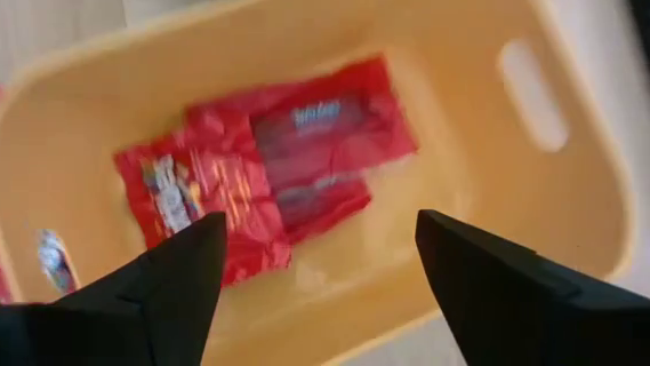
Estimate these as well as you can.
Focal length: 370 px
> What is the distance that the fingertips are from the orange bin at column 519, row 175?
approx. 121 mm
